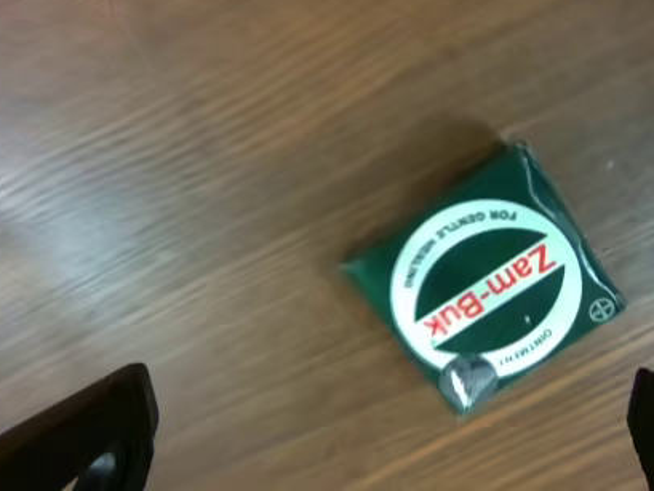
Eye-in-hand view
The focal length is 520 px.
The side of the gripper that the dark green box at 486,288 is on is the right.
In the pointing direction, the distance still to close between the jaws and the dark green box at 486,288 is 2.3 inches.
